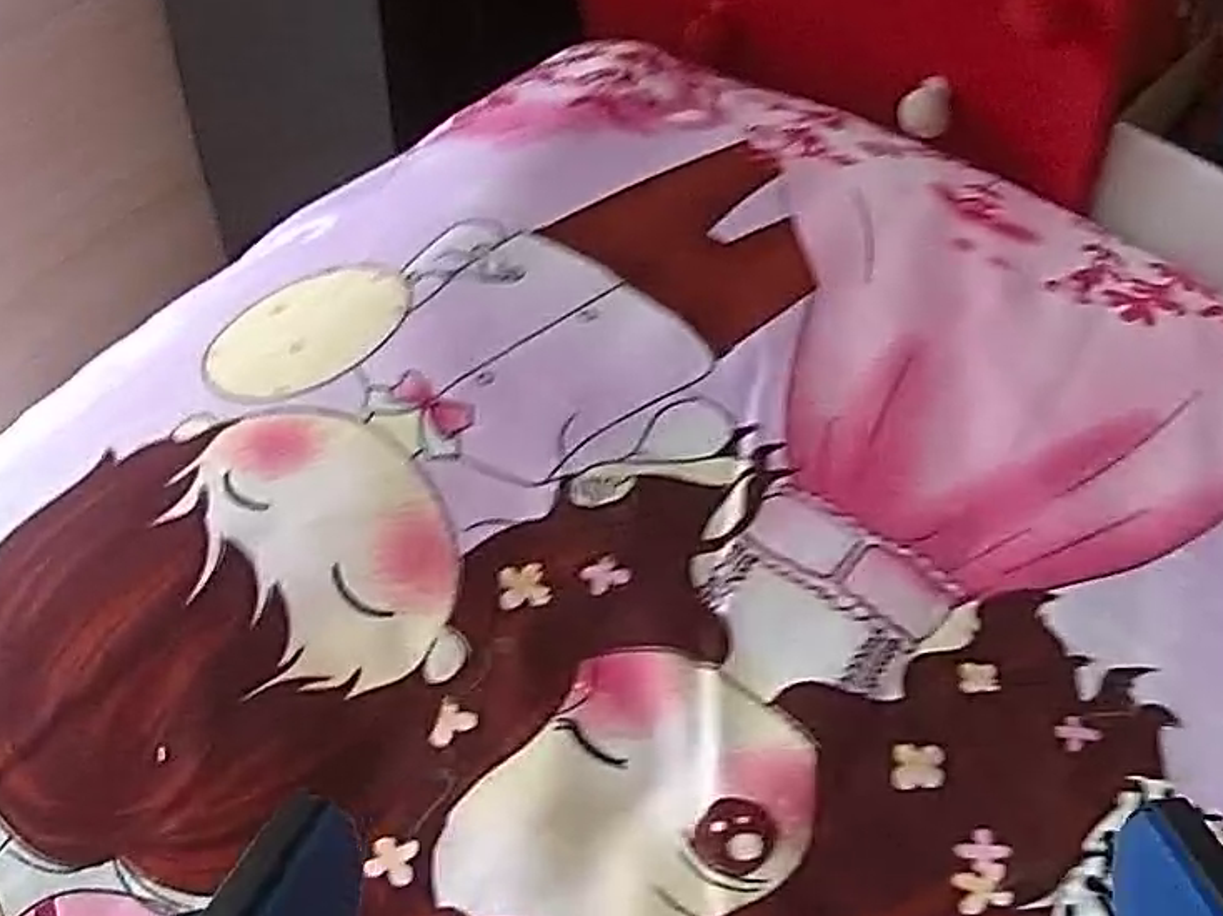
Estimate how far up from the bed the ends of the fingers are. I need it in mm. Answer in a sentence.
The tool tip's height over the bed is 97 mm.
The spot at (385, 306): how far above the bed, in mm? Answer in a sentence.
Measured up from the bed, the spot at (385, 306) is at 19 mm.
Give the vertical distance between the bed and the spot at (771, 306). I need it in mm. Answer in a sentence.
Measured up from the bed, the spot at (771, 306) is at 0 mm.
